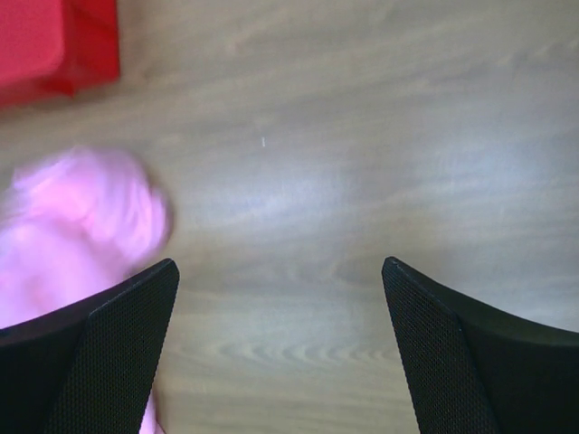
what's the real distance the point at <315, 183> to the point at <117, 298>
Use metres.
~0.219 m
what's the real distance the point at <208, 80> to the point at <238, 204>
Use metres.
~0.121 m
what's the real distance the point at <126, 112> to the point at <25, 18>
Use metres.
~0.105 m
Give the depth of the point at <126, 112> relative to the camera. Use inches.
~14.4 in
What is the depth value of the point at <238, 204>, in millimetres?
~326 mm
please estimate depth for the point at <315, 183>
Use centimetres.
~30.1 cm
